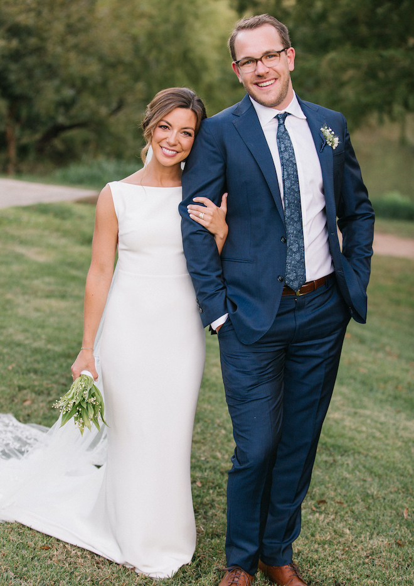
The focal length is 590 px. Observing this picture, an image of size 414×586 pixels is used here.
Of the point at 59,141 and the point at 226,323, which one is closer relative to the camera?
the point at 226,323

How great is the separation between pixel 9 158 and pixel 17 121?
140 centimetres

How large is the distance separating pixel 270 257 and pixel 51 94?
1920 centimetres

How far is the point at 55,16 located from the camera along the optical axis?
18.9 meters

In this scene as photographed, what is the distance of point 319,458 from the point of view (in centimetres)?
441

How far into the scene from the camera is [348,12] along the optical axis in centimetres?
1034

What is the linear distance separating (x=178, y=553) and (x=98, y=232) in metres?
1.63

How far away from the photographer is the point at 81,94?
22328 millimetres

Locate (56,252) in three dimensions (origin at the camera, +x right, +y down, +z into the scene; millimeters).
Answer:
(-2386, -645, 9398)

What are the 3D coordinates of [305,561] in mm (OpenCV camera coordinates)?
(523, 1430, 3164)

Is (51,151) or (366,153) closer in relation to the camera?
(51,151)

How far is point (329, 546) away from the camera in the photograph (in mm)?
3309

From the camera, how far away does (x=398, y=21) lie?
9969mm

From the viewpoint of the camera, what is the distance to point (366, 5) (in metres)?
9.62

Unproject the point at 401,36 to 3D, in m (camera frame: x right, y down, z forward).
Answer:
(3.37, -4.42, 10.27)

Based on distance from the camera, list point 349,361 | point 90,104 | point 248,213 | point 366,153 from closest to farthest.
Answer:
point 248,213, point 349,361, point 90,104, point 366,153

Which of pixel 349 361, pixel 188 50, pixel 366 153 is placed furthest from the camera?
pixel 366 153

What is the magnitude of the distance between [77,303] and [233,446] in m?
3.68

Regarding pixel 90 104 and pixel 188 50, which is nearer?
pixel 90 104

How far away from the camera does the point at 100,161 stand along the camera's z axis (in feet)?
54.8

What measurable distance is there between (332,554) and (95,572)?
4.21 ft

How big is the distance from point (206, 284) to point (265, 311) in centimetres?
29

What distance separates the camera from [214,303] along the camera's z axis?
2.64m
